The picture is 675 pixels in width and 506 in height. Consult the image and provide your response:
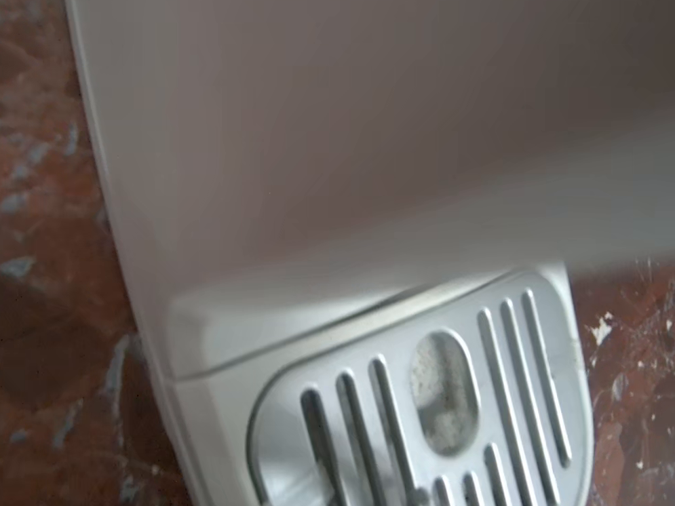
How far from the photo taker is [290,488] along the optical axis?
89 millimetres

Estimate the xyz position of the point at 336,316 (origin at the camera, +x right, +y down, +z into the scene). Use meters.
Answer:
(-0.001, 0.013, 0.098)

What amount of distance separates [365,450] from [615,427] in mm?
142

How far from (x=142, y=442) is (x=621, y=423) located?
0.19 meters

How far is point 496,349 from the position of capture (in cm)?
12.4

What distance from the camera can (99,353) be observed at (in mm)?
93

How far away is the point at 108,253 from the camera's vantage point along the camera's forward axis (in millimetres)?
97

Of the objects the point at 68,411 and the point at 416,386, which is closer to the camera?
the point at 68,411

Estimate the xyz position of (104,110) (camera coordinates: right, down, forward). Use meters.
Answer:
(-0.053, -0.030, 0.098)

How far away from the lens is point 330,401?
95mm

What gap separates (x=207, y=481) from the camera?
0.286ft

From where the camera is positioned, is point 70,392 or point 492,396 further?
point 492,396

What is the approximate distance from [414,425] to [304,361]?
3.2 centimetres

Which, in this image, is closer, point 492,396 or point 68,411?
point 68,411

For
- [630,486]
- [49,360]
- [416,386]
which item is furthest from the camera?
[630,486]

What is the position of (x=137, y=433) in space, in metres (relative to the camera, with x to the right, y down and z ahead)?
(-0.045, 0.038, 0.095)

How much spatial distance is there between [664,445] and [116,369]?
0.23m

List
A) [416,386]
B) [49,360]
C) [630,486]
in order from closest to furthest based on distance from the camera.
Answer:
1. [49,360]
2. [416,386]
3. [630,486]

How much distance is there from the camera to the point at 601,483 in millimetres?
185

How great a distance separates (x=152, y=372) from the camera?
98 millimetres

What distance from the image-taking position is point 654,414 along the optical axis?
210 millimetres

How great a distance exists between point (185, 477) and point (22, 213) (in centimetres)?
6.4

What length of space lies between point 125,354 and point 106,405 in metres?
0.01
